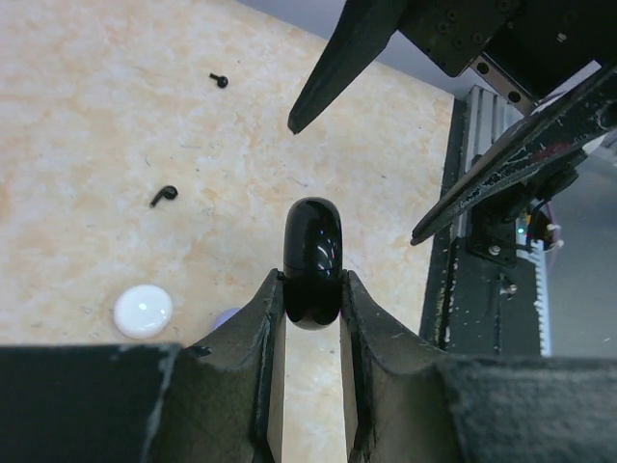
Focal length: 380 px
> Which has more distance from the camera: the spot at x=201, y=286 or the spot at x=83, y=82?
the spot at x=83, y=82
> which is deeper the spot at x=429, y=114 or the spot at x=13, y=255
the spot at x=429, y=114
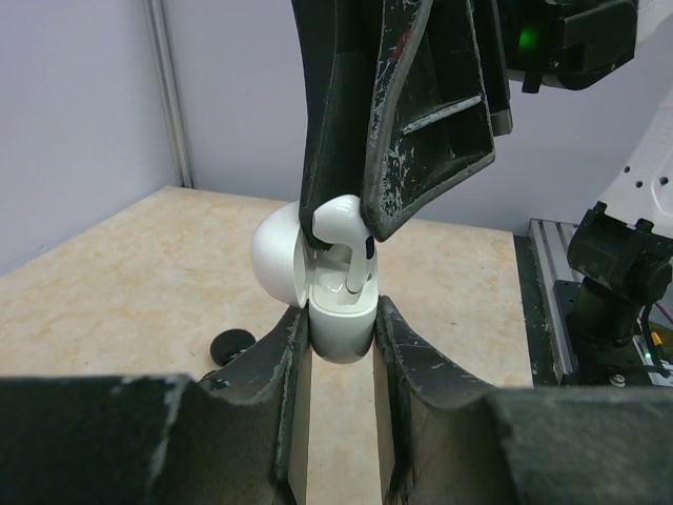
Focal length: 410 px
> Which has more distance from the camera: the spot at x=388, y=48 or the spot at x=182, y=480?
the spot at x=388, y=48
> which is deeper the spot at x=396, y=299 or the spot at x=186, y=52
the spot at x=186, y=52
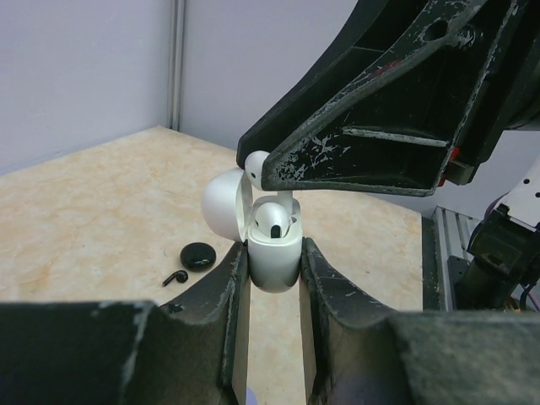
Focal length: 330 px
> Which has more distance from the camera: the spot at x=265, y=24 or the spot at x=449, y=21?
the spot at x=265, y=24
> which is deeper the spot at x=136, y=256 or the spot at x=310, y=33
the spot at x=310, y=33
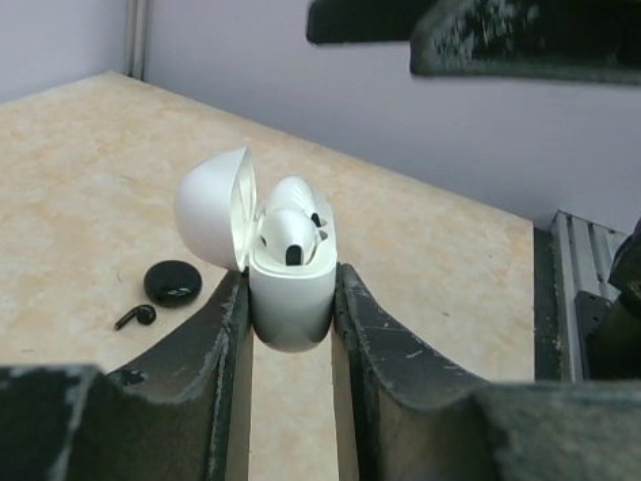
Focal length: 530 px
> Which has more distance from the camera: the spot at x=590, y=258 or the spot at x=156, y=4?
the spot at x=156, y=4
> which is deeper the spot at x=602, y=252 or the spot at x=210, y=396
the spot at x=602, y=252
